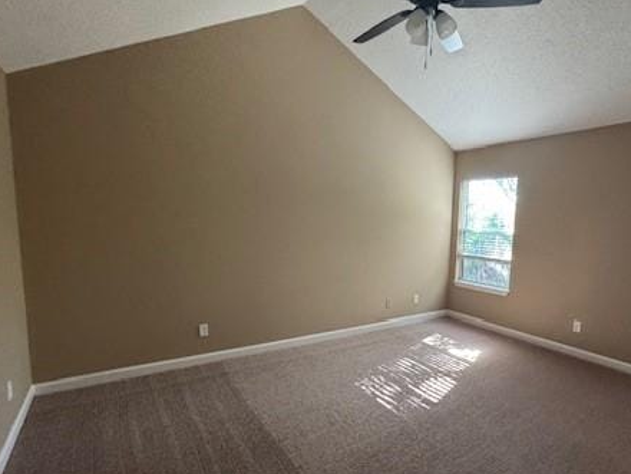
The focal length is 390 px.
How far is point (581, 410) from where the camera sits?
2.69m

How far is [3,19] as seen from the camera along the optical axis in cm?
246

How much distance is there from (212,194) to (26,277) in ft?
5.08

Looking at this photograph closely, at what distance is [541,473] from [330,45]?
4.20m

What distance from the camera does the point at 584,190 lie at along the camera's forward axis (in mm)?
3751

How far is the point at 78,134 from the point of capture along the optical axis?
10.9 ft

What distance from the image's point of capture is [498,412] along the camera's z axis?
2696mm

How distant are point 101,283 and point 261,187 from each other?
1.63m

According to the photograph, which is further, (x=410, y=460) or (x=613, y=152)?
(x=613, y=152)

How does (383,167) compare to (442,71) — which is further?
(383,167)

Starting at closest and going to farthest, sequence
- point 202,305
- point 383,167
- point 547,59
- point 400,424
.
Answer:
1. point 400,424
2. point 547,59
3. point 202,305
4. point 383,167

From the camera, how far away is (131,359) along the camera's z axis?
3552 millimetres

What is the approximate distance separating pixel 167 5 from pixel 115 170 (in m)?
1.33

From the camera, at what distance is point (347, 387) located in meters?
3.22

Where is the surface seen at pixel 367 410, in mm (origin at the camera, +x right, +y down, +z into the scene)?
(407, 1323, 2825)

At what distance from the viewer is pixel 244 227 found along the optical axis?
392 cm

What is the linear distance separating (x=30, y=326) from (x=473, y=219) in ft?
16.0

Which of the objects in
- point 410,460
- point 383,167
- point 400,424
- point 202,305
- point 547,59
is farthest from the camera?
point 383,167

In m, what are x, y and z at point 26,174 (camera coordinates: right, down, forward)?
(-2.14, -0.45, 3.21)

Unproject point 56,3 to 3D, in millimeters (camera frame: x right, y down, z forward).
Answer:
(-1417, -1283, 2432)

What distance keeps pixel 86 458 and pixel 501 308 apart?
4348 mm

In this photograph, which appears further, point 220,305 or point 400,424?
point 220,305

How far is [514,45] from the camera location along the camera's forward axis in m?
3.15
